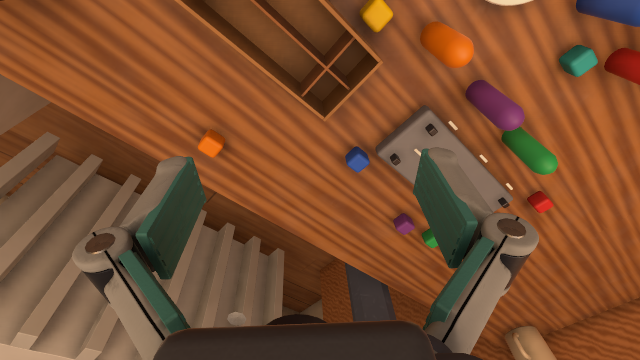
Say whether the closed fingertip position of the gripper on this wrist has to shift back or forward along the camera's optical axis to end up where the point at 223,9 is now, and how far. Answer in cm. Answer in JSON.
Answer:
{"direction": "forward", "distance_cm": 18.0}

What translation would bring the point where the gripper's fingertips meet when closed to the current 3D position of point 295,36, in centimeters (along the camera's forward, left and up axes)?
(16.9, 2.0, 14.2)

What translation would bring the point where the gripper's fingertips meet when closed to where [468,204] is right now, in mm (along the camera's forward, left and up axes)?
(-35, -54, -11)

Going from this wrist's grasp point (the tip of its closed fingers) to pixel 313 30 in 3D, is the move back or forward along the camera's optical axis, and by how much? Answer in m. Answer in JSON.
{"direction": "forward", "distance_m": 0.198}

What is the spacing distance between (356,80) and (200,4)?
0.174 m

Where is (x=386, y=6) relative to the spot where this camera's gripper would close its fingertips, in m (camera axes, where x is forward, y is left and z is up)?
(0.169, -0.072, 0.172)

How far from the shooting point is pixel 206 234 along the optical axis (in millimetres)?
1327

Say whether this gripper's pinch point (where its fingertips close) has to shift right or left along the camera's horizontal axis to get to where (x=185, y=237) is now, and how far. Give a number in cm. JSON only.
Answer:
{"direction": "left", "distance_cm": 4.8}

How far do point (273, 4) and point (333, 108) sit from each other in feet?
0.404

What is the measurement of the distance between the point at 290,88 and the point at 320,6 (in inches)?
3.55

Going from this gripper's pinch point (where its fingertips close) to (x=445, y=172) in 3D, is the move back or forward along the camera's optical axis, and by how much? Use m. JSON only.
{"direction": "back", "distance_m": 0.022}

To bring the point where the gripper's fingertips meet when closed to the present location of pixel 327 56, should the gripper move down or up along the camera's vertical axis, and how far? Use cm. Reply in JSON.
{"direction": "up", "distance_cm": 13.5}

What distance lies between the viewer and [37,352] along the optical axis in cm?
74.9

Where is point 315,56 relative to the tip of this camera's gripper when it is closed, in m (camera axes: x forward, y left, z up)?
(0.177, 0.000, 0.125)

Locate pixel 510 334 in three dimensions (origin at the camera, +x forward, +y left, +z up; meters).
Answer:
(0.821, -0.514, -0.417)

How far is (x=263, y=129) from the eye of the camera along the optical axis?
41.0cm

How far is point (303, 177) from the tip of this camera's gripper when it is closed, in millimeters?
328

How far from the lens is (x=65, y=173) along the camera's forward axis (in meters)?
1.068

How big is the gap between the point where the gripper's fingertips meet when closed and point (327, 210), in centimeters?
37.8

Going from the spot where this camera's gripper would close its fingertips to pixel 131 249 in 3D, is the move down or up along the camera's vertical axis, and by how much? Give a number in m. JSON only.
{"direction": "down", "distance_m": 0.024}
